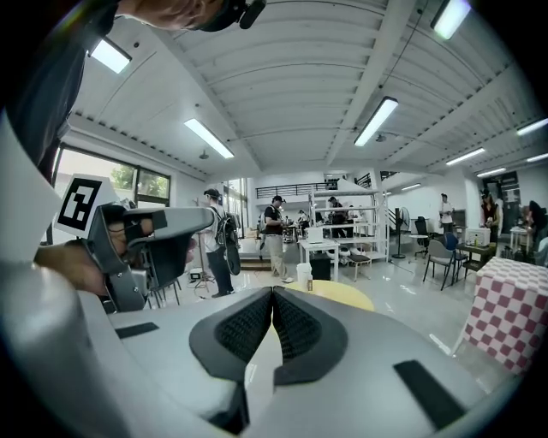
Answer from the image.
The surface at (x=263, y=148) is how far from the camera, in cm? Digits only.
282.0
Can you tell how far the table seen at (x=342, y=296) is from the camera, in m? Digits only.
0.659
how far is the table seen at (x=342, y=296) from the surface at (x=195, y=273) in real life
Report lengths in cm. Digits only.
281.1
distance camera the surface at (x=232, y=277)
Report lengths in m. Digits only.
2.733
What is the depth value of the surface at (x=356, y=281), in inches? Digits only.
81.8
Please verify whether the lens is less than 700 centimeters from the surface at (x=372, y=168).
yes
